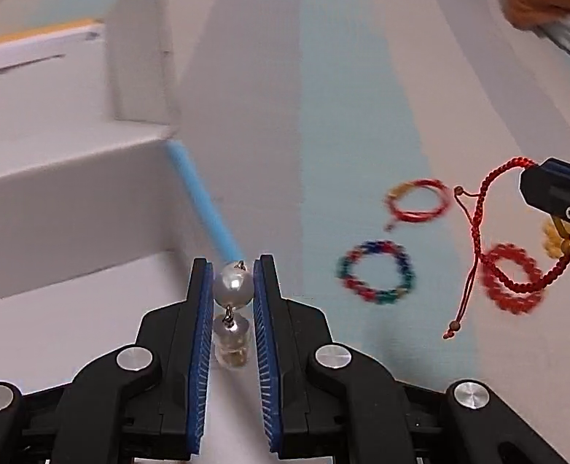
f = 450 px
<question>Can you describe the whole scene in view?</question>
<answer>A black gripper holds a piece of pearl-like jewelry beside a white, open container. Several colorful bracelets lie on a surface with pale stripes, and a red braided cord hangs from another dark tool at the right edge.</answer>
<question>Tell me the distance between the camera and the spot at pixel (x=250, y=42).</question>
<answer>601mm.</answer>
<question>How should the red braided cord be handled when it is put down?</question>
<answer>Lower it gently and keep its loose ends from snagging or tangling.</answer>
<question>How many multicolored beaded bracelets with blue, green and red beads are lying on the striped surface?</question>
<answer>There is one.</answer>
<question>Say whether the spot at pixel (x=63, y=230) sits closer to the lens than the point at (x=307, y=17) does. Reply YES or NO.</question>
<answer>YES.</answer>
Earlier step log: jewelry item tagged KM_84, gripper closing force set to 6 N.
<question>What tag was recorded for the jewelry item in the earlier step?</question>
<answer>The jewelry item was tagged KM_84.</answer>
